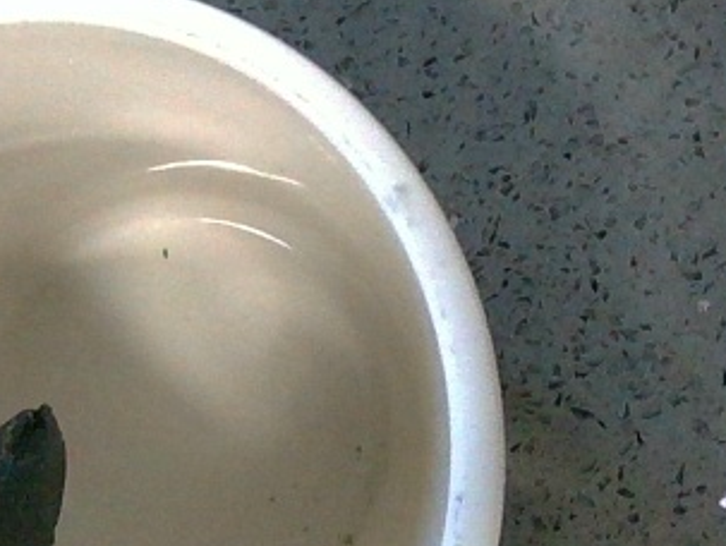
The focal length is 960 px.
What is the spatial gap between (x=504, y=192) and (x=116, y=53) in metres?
0.10

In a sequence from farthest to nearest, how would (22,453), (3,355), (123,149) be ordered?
1. (3,355)
2. (123,149)
3. (22,453)

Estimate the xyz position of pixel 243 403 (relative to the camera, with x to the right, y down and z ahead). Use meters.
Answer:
(-0.023, 0.025, 0.183)

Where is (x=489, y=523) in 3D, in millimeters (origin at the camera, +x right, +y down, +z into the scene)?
(12, 24, 92)

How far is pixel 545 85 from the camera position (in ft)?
0.63

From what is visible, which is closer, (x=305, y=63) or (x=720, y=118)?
(x=305, y=63)

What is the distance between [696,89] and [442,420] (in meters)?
0.12

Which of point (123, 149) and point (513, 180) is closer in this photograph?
point (123, 149)

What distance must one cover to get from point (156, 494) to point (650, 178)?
113 mm

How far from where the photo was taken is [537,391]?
18.3 centimetres

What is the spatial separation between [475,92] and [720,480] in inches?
3.44

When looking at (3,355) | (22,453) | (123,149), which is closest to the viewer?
(22,453)

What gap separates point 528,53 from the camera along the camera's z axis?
0.19 metres

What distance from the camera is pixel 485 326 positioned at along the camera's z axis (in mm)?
96

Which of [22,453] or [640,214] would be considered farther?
[640,214]

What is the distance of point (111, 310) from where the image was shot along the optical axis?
185mm

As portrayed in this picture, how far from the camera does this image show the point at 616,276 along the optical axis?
0.19 metres

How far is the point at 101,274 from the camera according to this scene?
185mm

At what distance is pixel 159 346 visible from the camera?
7.26 inches

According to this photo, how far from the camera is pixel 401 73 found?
19.4cm

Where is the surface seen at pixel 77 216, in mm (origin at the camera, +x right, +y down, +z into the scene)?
(-52, -10, 172)

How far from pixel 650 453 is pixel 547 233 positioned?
0.04 m
